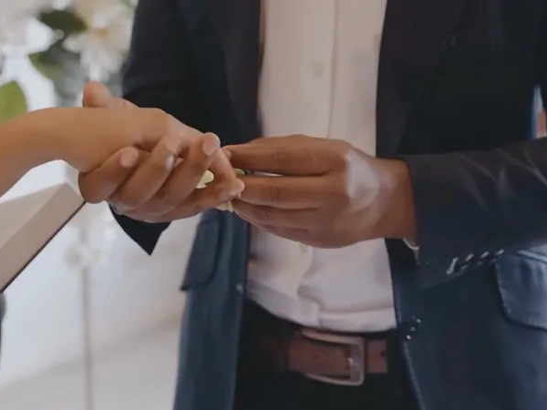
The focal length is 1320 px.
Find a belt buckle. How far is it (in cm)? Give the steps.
Location: (352, 358)
Edge pixels: (306, 328), (365, 379)
Apparent span = √((365 − 306)² + (379 − 328)²) = 78 px
Real span ≈ 7.2 cm
Depth = focal length × real span / apparent span = 1320 × 7.2 / 78 = 121.8 cm
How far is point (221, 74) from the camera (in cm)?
125.8
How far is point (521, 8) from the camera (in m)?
1.128
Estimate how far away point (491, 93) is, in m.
1.149
